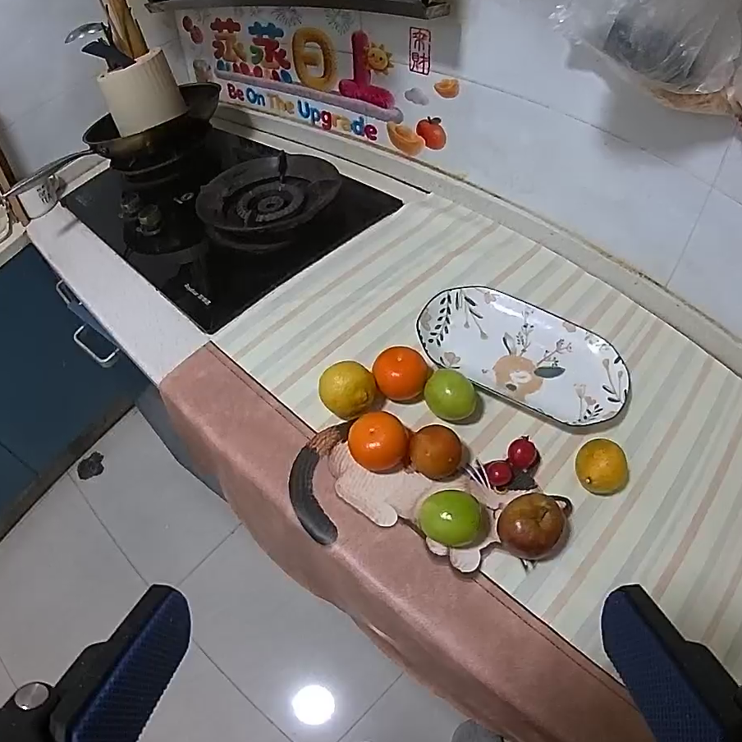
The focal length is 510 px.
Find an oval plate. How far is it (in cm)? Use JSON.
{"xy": [519, 352], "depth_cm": 61.7}
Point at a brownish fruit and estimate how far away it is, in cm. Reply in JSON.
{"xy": [533, 522], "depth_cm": 45.9}
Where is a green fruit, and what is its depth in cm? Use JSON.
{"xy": [451, 515], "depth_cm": 47.3}
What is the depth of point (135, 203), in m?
0.77
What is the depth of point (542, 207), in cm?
69.1
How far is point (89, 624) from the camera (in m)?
1.17
